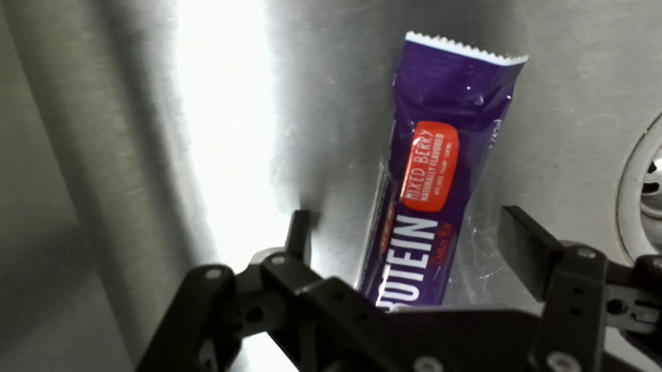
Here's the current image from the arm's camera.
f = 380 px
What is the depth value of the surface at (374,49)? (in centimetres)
15.5
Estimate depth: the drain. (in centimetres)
17.7
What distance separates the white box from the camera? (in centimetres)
not in this picture
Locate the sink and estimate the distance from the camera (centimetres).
(331,113), 16.1 cm
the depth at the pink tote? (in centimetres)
no pink tote visible
